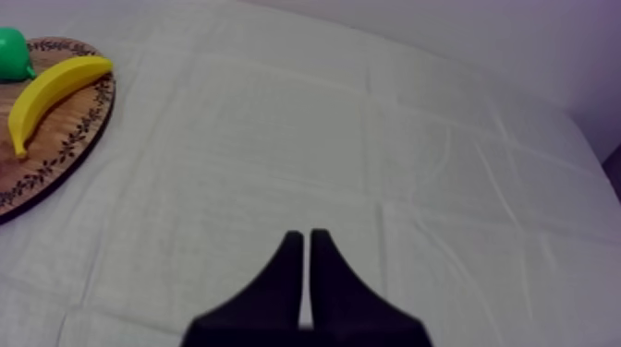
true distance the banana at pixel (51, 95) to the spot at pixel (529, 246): 57.3cm
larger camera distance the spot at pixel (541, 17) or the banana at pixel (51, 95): The spot at pixel (541, 17)
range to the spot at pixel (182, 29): 47.5cm
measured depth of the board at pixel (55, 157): 28.1cm
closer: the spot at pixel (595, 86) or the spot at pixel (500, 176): The spot at pixel (500, 176)
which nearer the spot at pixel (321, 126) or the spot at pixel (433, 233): The spot at pixel (433, 233)
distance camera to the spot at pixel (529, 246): 36.7cm
